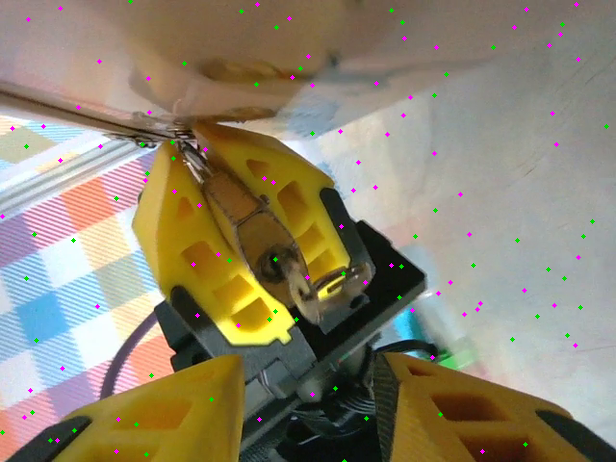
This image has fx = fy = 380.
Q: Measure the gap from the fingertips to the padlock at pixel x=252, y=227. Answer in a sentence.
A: Measured at the fingertips, my distance to the padlock at pixel x=252, y=227 is 4.0 centimeters.
